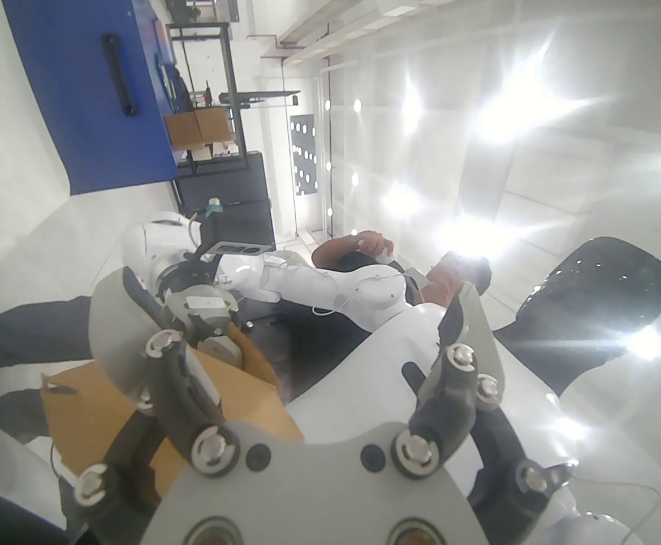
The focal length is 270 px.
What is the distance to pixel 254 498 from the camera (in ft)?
0.174

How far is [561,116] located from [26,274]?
5.782 metres

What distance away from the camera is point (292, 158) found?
275.86 inches

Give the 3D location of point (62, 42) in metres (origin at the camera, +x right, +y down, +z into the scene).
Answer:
(-0.453, -0.390, 0.386)

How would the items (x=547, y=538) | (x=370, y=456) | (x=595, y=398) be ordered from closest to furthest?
(x=370, y=456) → (x=547, y=538) → (x=595, y=398)

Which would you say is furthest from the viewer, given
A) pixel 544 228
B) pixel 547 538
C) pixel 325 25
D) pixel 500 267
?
pixel 325 25

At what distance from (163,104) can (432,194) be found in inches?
225.41

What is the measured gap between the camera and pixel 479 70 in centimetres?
434.6

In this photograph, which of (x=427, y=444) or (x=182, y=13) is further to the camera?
(x=182, y=13)

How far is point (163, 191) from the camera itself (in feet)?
11.316

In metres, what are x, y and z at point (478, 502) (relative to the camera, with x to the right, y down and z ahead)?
(0.040, 0.062, 0.070)

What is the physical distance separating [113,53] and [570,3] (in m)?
5.489

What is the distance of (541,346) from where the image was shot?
1.421 feet

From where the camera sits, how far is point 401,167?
19.652 feet

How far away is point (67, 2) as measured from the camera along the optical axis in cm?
36.7

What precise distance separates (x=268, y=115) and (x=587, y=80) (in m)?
5.745

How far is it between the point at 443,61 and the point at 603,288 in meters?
5.984

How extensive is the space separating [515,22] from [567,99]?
57.70 inches

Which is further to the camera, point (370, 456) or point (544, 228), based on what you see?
point (544, 228)

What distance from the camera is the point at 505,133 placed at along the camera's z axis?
4.443 metres

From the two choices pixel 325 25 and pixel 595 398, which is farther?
pixel 325 25

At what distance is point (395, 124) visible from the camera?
5776mm

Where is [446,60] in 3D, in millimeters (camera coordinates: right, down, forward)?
(2078, -3777, 4684)
